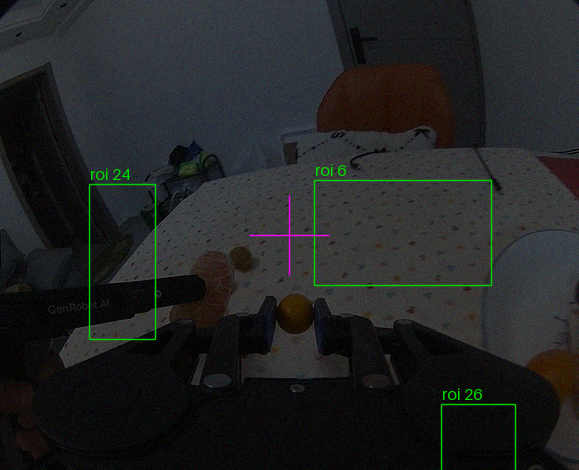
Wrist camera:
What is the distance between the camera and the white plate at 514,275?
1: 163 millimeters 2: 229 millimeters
1
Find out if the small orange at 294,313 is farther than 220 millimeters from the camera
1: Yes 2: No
2
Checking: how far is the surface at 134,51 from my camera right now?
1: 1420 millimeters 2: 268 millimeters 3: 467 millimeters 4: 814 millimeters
1
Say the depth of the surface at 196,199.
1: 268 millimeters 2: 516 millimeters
2
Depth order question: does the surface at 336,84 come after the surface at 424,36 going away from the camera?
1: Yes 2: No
2
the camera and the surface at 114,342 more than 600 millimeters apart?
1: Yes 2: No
2
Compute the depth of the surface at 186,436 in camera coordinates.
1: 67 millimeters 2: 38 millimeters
2
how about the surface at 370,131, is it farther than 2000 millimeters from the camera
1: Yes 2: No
2
